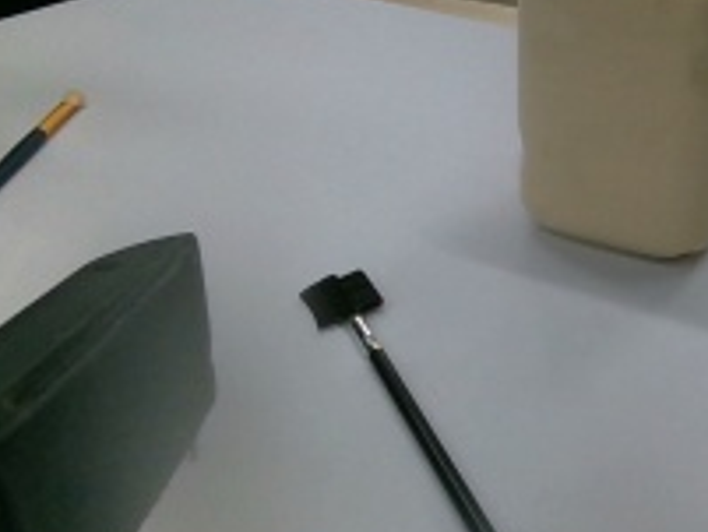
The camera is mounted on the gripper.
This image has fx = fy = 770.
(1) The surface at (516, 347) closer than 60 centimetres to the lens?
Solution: yes
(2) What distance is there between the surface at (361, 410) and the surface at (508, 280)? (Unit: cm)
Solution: That's roughly 8.1 centimetres.
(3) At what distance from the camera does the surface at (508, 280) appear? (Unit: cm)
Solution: Looks like 28.9 centimetres.
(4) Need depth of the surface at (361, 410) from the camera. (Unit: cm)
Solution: The surface at (361, 410) sits about 24.7 centimetres away.
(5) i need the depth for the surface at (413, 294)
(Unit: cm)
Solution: Its depth is about 29.1 centimetres.
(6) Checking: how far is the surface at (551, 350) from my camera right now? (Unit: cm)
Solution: It's about 25.5 centimetres away.
